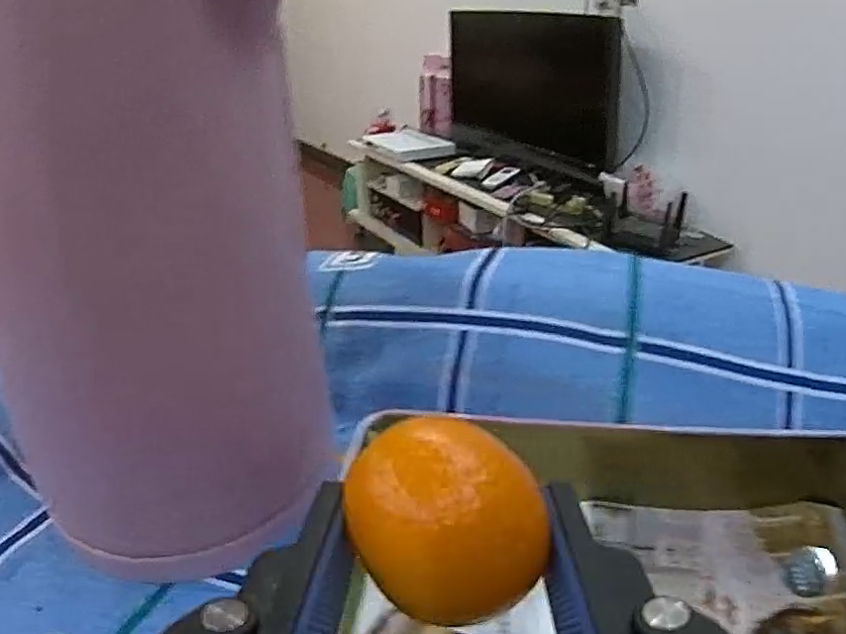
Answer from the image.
- Would the mauve jug be cut away before the middle if you cropped the photo bit by bit from its left side?
= yes
- Starting a slow downward pan at the top of the picture, which would a viewer see before the other: the small orange located at (449, 526) or the mauve jug?
= the mauve jug
- To list the mauve jug ahead of the small orange located at (449, 526) when naming things across the image from one edge to the other, which edge, right or left, do you begin at?
= left
